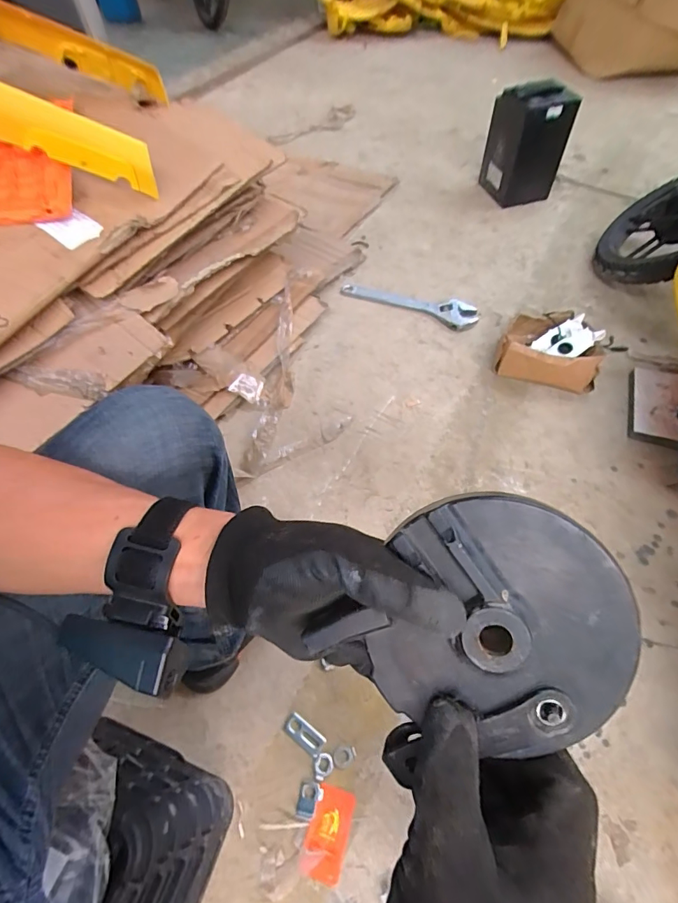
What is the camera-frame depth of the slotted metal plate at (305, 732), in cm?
61.1
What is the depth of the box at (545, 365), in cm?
95.3
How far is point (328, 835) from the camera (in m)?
0.554
